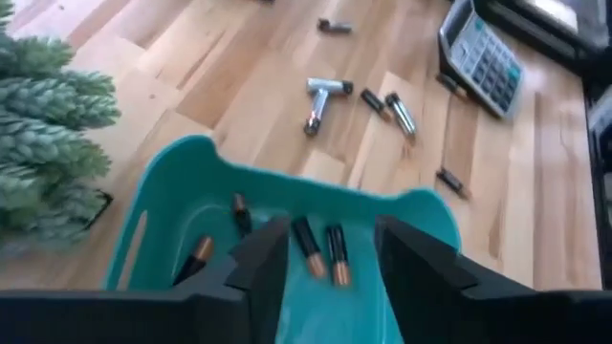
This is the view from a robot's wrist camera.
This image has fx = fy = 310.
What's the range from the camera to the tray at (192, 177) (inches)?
8.5
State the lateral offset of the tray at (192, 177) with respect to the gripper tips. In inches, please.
left 3.6
